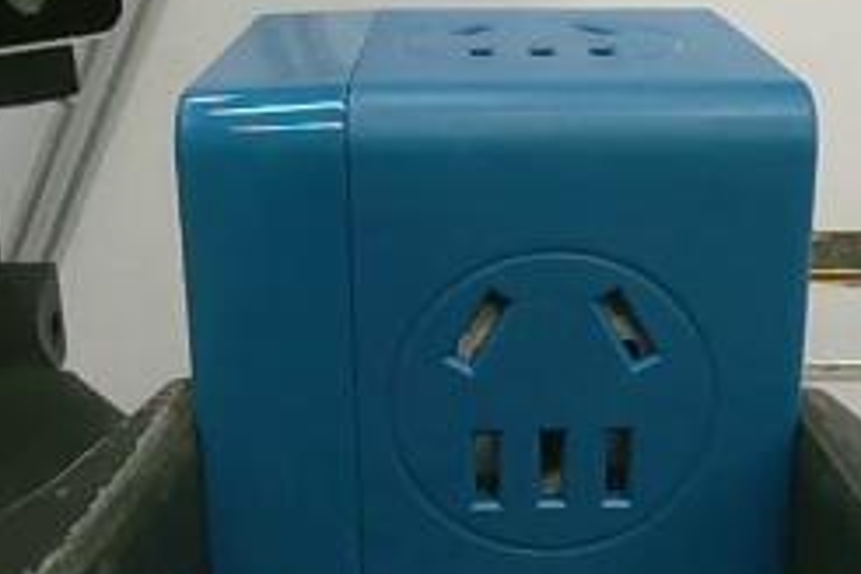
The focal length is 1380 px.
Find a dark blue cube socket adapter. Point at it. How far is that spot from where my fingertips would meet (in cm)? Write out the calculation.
Where the fingertips would meet: pixel (501, 421), depth ≈ 14.9 cm
Dark blue cube socket adapter: pixel (498, 243), depth ≈ 12.6 cm
Forward = object depth - fingertip depth = 12.6 - 14.9 = -2.3 cm
Right of the fingertips ≈ 0.0 cm
Down from the fingertips ≈ -1.9 cm
Total distance = √(forward² + right² + down²) = √((-2.3)² + 0.0² + (-1.9)²) = 3.0 cm
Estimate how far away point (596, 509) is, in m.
0.133
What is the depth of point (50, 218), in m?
0.933
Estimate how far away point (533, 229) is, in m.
0.126
